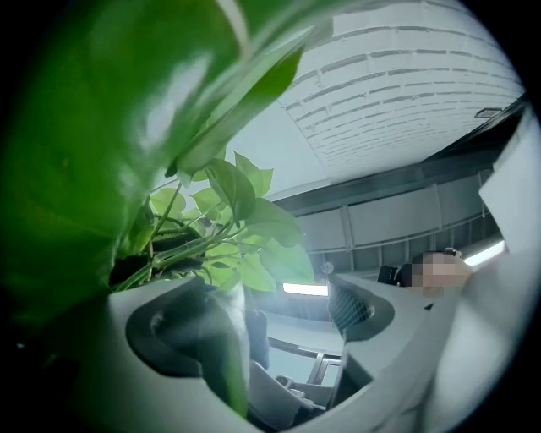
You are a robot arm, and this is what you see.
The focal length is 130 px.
Measured from the camera, the surface at (289,332) is two hundred ten centimetres away.
Measured from the camera, the surface at (303,296) sits behind the surface at (233,260) by one hundred ninety-four centimetres.
Seen from the camera, of the surface at (250,172) and the surface at (387,218) the further one is the surface at (387,218).
